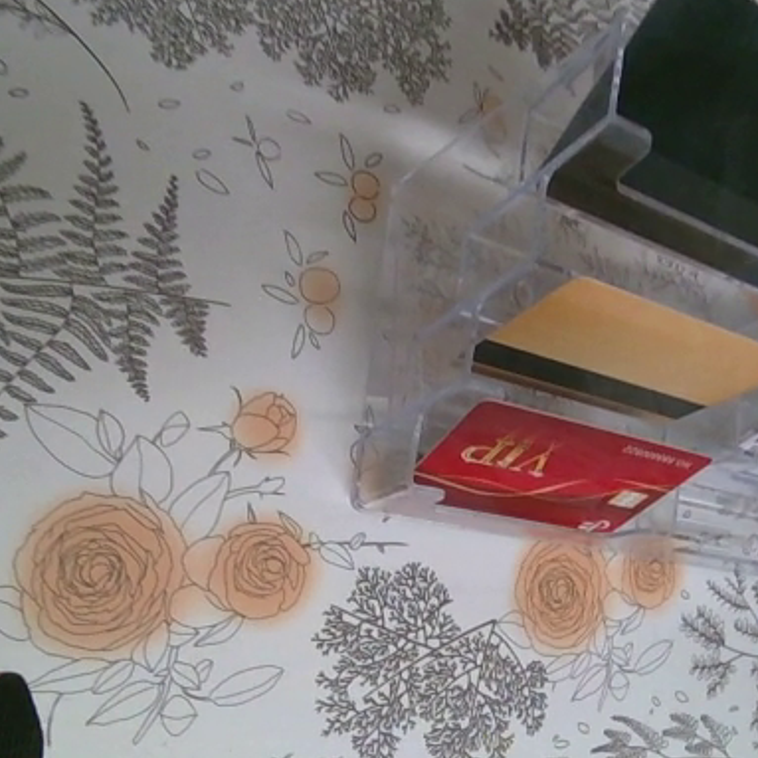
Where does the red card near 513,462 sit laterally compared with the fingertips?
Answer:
3.1cm right.
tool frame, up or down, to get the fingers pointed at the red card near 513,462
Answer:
Down.
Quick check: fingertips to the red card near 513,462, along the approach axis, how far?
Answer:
11.9cm.
